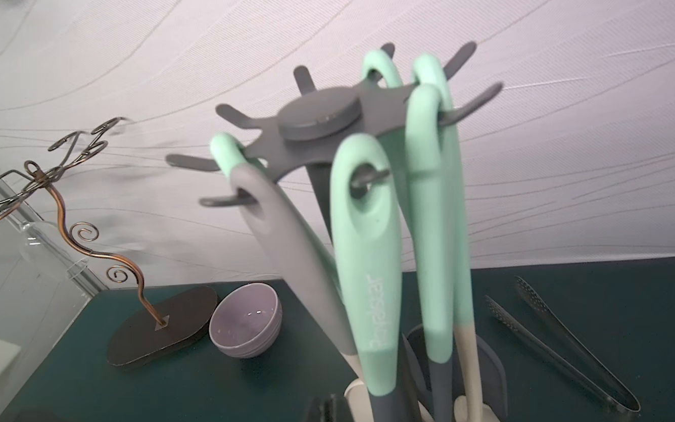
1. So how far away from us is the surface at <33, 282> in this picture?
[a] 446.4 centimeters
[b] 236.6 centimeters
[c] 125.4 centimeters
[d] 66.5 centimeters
[d] 66.5 centimeters
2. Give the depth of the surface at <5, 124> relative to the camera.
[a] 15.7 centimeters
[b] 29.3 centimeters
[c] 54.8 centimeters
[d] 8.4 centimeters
[c] 54.8 centimeters
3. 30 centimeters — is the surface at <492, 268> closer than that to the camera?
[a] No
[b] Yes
[a] No
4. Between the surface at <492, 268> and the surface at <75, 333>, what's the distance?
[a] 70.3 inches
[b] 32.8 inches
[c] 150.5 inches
[b] 32.8 inches
